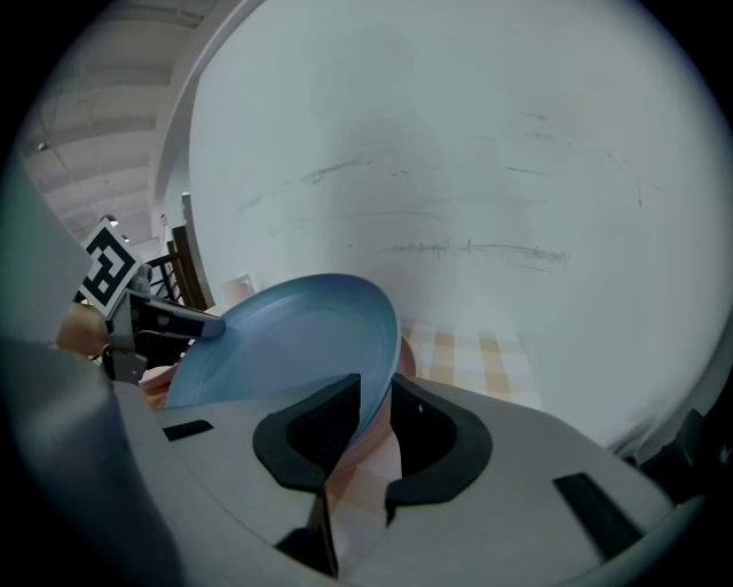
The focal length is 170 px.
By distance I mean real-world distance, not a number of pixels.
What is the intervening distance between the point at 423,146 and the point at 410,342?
30.1 cm

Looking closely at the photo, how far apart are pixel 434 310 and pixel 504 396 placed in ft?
0.554

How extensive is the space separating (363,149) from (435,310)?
0.300 m

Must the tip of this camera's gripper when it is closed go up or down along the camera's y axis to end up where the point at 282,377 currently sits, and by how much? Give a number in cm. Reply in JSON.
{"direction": "down", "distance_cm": 3.3}

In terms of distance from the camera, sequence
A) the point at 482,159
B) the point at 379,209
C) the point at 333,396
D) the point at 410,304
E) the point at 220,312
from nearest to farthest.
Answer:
the point at 333,396
the point at 482,159
the point at 379,209
the point at 410,304
the point at 220,312

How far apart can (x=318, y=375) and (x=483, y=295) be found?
0.836ft

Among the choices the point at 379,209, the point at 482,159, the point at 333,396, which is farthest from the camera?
the point at 379,209

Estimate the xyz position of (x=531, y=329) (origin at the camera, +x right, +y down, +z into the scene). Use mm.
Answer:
(262, 64, 225)

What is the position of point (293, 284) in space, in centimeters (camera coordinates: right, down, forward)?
(-10.8, -0.8, 21.9)

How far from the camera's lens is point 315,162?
11.13 inches

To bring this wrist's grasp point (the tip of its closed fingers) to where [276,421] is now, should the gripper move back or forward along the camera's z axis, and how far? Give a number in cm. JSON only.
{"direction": "back", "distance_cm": 5.4}

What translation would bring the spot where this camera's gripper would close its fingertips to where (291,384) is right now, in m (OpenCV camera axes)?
(-0.072, 0.036, 0.037)

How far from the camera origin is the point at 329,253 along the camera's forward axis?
1.123 ft

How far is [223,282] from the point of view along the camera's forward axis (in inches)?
14.88

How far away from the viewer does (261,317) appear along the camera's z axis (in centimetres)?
21.0

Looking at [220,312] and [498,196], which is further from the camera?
[220,312]

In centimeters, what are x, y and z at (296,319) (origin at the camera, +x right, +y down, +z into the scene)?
(-9.8, 3.5, 20.4)

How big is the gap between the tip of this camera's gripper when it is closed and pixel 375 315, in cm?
6.1

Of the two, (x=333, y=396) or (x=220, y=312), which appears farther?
(x=220, y=312)

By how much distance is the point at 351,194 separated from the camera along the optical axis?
0.918ft

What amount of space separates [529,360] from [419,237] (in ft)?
0.811

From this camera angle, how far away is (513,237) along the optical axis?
20.1 cm

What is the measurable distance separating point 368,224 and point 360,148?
0.437ft

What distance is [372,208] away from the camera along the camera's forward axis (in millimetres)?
274

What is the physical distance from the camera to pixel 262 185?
359 mm

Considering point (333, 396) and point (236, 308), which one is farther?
point (236, 308)

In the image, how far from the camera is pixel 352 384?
87 mm
